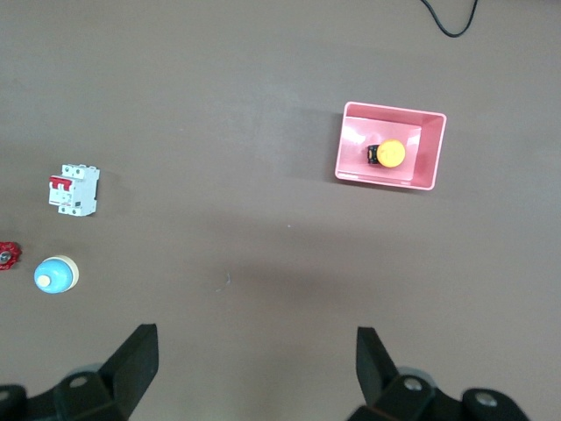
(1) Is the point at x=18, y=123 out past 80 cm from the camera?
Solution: No.
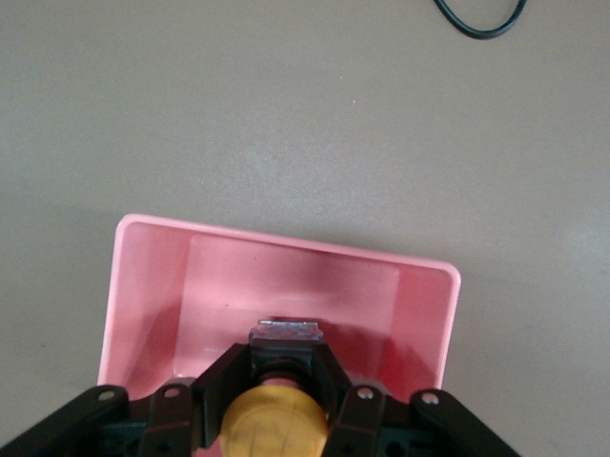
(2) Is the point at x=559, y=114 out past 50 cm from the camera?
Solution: No.
